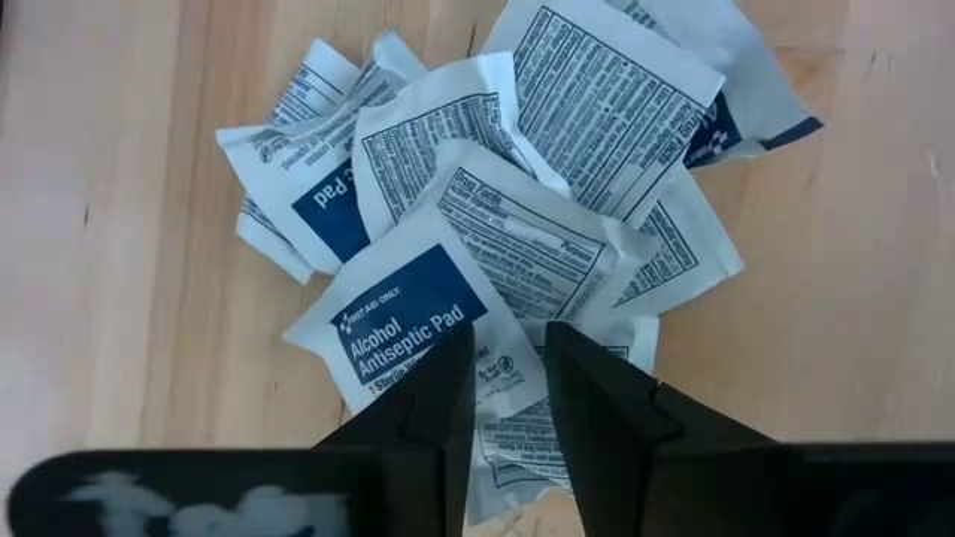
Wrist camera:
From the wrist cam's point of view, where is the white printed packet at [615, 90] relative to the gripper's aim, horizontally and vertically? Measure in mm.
18 to the right; 55 up
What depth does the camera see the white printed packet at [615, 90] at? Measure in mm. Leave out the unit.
99
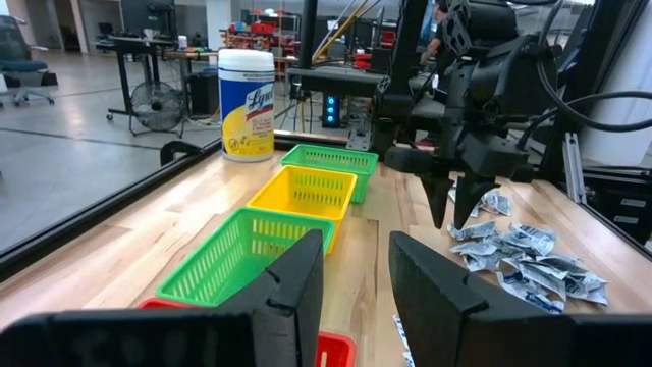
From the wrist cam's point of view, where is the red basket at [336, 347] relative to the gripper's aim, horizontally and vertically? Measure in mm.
5 to the left; 117 down
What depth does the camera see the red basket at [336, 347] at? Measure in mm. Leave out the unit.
215
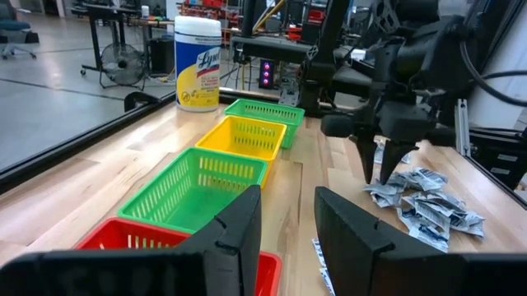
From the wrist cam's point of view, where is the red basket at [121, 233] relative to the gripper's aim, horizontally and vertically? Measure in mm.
137 to the left; 93 down
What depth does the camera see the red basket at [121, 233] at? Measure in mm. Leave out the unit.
232
